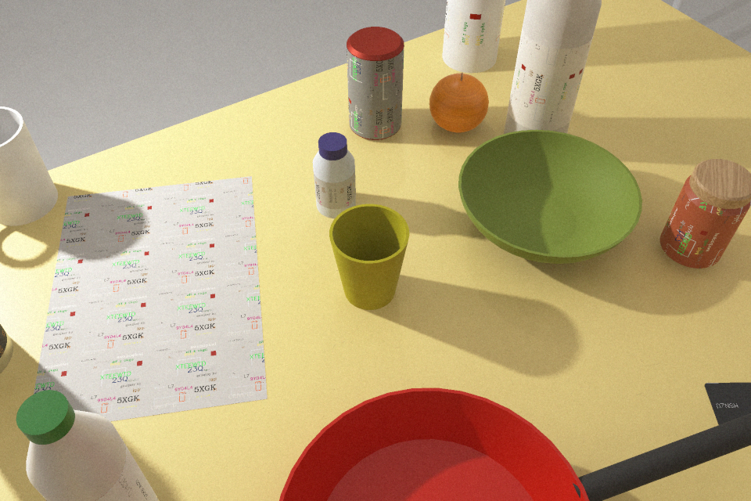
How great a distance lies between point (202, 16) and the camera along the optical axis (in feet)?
7.97

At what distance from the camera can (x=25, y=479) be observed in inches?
23.14

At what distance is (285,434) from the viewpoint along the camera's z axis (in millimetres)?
614

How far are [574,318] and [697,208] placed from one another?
15.8cm

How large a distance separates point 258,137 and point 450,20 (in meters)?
0.30

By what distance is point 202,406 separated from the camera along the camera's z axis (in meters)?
0.63

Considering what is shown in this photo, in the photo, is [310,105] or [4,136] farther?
[310,105]

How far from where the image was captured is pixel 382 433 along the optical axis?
59.7 centimetres

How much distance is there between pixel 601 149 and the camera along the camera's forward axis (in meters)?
0.78

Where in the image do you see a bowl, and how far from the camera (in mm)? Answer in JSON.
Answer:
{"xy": [549, 196], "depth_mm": 801}

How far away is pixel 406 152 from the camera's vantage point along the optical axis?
0.86 metres

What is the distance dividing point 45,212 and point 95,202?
0.05 m

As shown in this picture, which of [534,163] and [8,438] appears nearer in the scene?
[8,438]

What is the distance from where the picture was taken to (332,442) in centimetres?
57.4

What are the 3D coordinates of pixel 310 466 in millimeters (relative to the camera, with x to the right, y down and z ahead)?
(-51, 172, 559)

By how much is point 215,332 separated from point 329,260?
141 millimetres

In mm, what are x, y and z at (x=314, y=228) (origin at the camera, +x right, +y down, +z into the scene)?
(-68, -25, 774)

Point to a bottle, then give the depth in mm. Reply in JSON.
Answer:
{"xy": [77, 453], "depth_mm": 440}

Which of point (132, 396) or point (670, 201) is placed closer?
point (132, 396)
